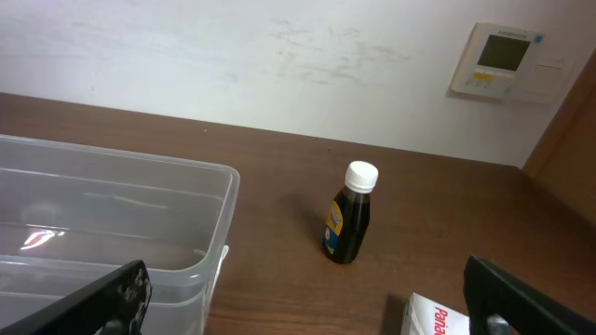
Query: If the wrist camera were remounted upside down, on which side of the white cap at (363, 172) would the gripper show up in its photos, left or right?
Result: Right
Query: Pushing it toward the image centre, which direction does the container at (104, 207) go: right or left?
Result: Right
